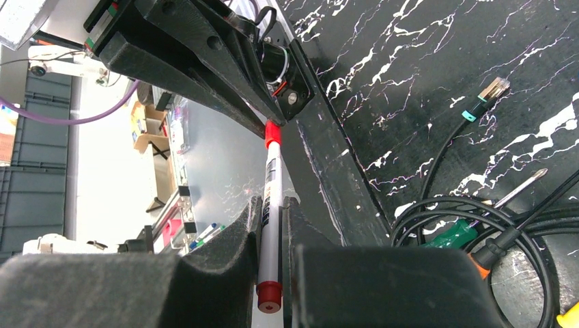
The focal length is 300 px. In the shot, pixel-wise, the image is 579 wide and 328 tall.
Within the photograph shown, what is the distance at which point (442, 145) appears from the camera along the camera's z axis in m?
0.31

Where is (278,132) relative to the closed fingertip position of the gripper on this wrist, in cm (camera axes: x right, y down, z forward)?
(-0.1, -4.3, 7.3)

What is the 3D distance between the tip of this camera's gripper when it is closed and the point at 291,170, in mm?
336

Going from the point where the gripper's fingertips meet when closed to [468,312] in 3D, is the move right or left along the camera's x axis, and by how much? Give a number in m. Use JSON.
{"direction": "right", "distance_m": 0.027}

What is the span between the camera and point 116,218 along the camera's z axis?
8.082 feet

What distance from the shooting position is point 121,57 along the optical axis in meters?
0.16

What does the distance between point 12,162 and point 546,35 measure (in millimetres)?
3067

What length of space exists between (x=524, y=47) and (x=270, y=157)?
0.25 m

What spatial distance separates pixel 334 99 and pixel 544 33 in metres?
0.23

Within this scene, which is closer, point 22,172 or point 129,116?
point 22,172

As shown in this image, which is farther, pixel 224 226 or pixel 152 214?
pixel 152 214

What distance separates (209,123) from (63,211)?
2258 mm

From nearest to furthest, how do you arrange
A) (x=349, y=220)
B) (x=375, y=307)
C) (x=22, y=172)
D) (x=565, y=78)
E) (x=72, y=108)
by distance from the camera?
(x=375, y=307) < (x=565, y=78) < (x=349, y=220) < (x=22, y=172) < (x=72, y=108)

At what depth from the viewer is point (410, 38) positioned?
343 mm

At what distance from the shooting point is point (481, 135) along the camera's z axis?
280mm

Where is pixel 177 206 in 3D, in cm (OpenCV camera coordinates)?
(-32.5, 11.3, 85.6)

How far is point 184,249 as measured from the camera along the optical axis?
0.80 m

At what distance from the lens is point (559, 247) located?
0.23m

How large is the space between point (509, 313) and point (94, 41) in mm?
370

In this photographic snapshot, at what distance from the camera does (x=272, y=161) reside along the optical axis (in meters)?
0.19

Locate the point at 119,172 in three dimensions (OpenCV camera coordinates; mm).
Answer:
(-1523, 49, 2619)

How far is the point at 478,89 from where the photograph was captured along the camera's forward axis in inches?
11.23

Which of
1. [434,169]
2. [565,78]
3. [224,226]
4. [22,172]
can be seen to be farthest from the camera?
[22,172]

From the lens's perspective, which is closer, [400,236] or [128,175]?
[400,236]

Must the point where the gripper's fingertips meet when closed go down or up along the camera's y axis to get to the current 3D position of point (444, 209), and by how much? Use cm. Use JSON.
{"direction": "down", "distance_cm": 2.3}

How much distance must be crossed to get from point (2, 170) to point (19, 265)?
302.1 cm

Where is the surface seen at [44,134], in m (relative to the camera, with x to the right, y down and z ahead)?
(-2.033, -0.265, 2.417)
